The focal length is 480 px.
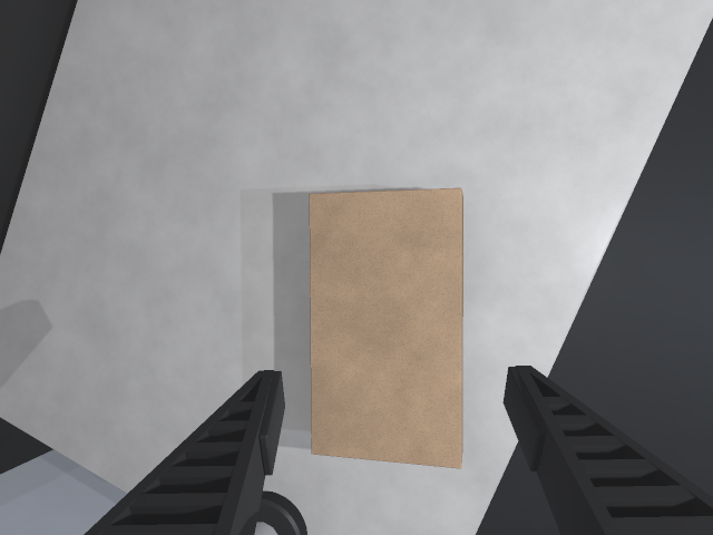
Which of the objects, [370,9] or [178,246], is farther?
[178,246]

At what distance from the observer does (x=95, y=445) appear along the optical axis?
1.886 feet

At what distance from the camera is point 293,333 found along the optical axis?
1.677ft

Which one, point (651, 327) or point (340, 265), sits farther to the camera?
point (651, 327)

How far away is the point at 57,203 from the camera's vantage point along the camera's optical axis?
1.897ft

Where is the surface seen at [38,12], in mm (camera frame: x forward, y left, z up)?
(554, 366, 293)

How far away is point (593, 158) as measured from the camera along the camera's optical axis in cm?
43.8

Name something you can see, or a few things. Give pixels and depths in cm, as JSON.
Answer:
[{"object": "box", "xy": [388, 326], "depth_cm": 42.6}]

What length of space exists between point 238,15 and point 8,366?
50.9 centimetres

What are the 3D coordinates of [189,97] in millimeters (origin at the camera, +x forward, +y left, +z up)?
(533, 184, 188)

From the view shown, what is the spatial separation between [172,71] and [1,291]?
35.0 centimetres

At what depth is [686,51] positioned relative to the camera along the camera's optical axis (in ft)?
1.372

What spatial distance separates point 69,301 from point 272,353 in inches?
10.49

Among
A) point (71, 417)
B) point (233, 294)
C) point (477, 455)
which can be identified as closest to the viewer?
point (477, 455)

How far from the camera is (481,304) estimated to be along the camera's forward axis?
46.5 cm

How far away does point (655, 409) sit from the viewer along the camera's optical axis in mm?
1057

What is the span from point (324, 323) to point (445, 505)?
22.2 centimetres

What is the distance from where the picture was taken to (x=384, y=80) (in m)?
0.481
